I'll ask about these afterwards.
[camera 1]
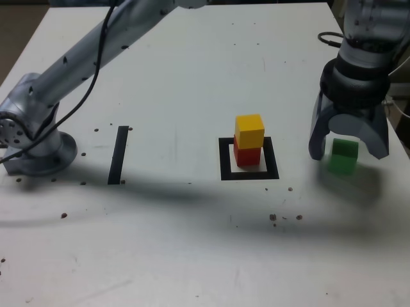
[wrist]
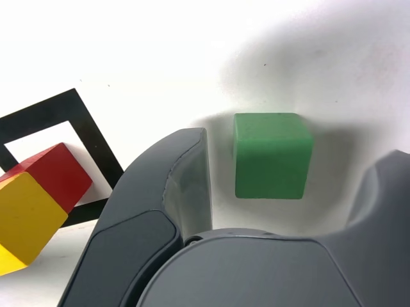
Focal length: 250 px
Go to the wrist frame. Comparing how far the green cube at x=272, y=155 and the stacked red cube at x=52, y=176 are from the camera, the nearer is the green cube.
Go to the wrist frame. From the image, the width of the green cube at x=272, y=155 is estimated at 40 millimetres.
